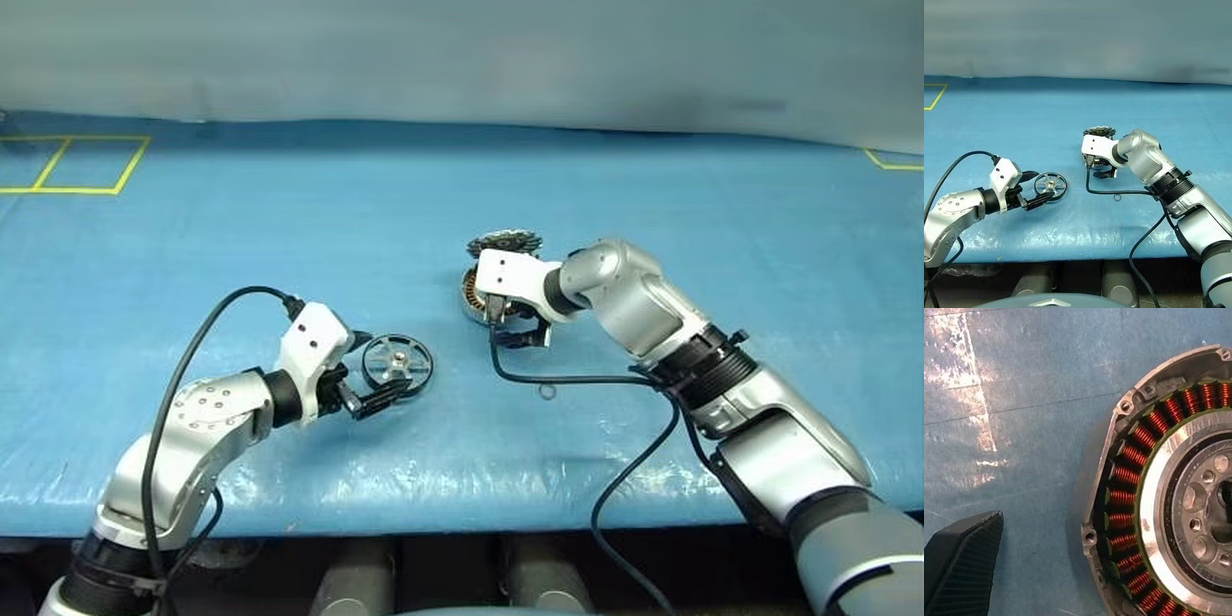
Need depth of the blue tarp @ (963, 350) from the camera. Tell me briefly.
About 0.117 metres.
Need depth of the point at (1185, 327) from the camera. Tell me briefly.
About 0.147 metres.
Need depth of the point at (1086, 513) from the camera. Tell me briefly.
About 0.093 metres.
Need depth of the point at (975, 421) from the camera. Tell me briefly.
About 0.117 metres.
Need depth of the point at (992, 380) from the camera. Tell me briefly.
About 0.120 metres.
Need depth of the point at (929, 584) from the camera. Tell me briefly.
About 0.062 metres.
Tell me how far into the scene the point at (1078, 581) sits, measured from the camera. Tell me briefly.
Looks like 0.120 metres.
